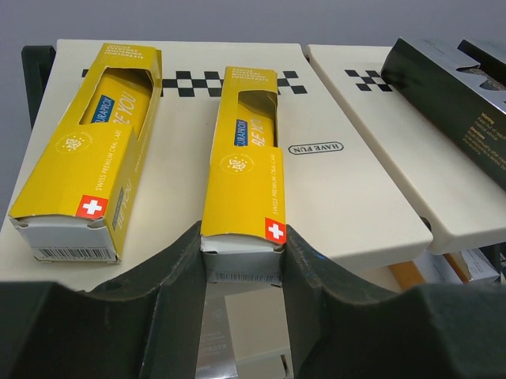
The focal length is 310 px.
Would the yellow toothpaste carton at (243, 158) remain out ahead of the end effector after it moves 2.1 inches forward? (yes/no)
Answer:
no
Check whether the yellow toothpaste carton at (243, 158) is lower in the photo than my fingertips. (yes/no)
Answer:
no
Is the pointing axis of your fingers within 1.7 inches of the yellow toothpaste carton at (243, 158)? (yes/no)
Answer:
yes
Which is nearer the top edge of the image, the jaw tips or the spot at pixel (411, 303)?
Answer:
the jaw tips
